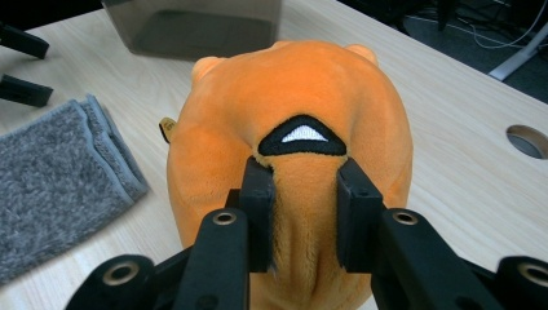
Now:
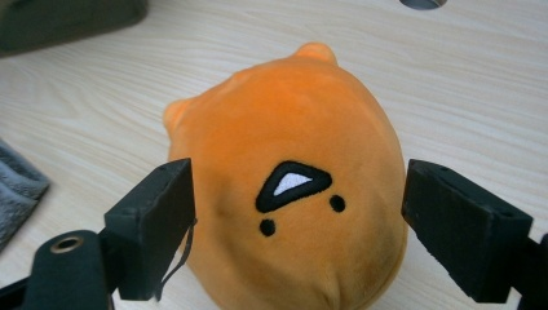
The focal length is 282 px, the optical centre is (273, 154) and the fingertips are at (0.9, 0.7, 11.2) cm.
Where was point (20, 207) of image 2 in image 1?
[122, 204]
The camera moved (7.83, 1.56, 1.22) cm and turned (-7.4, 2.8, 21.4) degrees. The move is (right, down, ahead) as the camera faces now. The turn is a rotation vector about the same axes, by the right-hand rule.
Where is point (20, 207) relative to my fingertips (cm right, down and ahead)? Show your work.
Same point in image 1: (122, 204)
Lens distortion: small
Without the rotation = (122, 204) rotated by (7.4, -2.8, -21.4) degrees = (131, 222)
Shift in x = 131 − 20 = 111 px
Pixels from centre = 131 − 273 = -142 px
Depth = (focal length × move right − pixels from centre × move ahead) ÷ shift = (282 × 7.83 − (-142) × 1.22) ÷ 111 = (2208.06 − (-173.24)) ÷ 111 = 2381.3 ÷ 111 = 21.5 cm
Right of the camera ≈ -19.5 cm
Down from the camera ≈ 4.0 cm
Offset = (right, down, depth) − fingertips = (-19.5, 4.0, 21.5) − (0.9, 0.7, 11.2) = (-20.4, 3.3, 10.3) cm
Is that point where the fingertips would close? no
